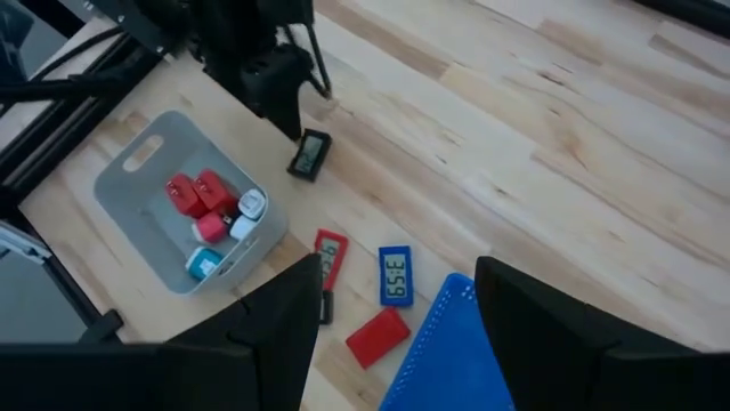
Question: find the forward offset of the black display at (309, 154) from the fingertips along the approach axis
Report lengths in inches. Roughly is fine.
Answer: 14 in

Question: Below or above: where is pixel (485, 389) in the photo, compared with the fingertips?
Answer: below

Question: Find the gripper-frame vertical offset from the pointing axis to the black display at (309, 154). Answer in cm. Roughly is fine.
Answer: down 5 cm

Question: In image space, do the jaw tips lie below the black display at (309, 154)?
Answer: yes

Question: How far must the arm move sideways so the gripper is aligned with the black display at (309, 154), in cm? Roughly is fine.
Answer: left 8 cm

